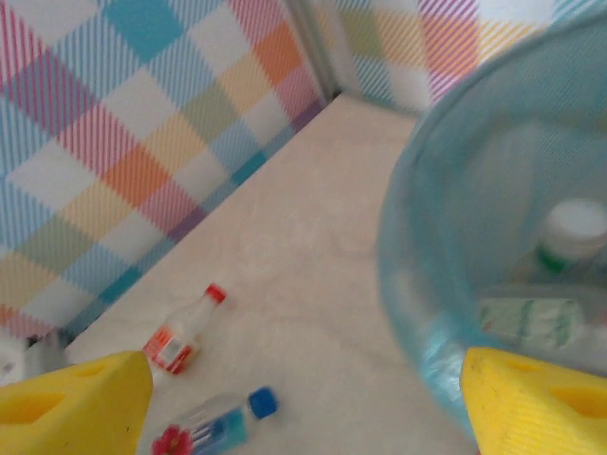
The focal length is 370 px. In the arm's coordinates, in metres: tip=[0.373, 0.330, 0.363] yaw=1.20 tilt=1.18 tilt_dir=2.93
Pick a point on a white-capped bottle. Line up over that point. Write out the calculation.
White-capped bottle: at (574, 232)
Going straight down, the gripper lands: below the picture
Gap right in the picture ≈ 0.152 m
Gap up in the picture ≈ 0.149 m
Picture right, in the arm's axes = (cos(yaw), sin(yaw)) = (cos(1.20), sin(1.20)) = (0.362, 0.932)
Picture up, in the arm's axes = (-sin(yaw), cos(yaw)) = (-0.932, 0.362)
Move = gap right · picture right + gap up · picture up = 0.152 · (0.362, 0.932) + 0.149 · (-0.932, 0.362) = (-0.084, 0.196) m
New position = tip + move = (0.373, 0.330) + (-0.084, 0.196) = (0.289, 0.526) m
Distance to move = √((-0.084)² + 0.196²) = 0.213 m
Lined up before the move (within 0.02 m)? 0.213 ≥ 0.02, so no
